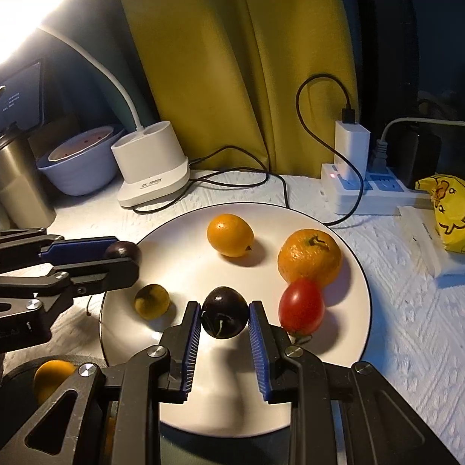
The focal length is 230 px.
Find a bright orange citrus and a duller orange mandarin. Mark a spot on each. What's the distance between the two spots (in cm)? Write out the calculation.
Bright orange citrus: pixel (230, 235), depth: about 17.2 cm
Duller orange mandarin: pixel (309, 257), depth: about 13.6 cm
Offset across the image: about 5.0 cm
Depth offset = 17.2 - 13.6 = 3.6 cm
Total distance = sqrt(offset across the image^2 + depth offset^2) = sqrt(5.0^2 + 3.6^2) = 6.2 cm
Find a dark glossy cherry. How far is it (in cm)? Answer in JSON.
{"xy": [225, 311], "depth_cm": 11.3}
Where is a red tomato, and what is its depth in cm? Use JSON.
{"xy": [301, 307], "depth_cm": 11.8}
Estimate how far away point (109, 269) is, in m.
0.12
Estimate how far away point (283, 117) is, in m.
0.23
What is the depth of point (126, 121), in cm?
28.0
